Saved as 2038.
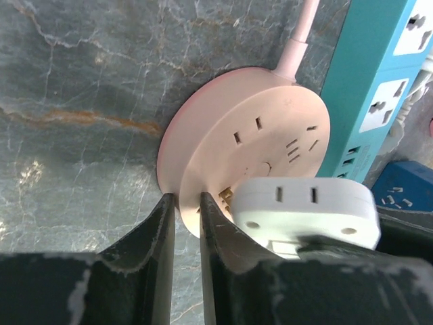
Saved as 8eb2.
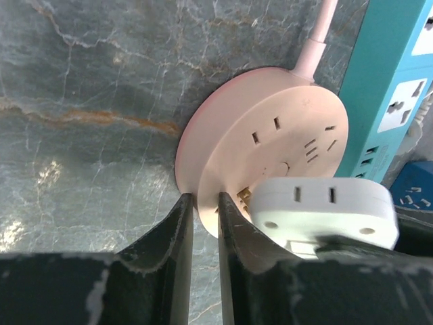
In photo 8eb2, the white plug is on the right.
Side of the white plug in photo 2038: right.
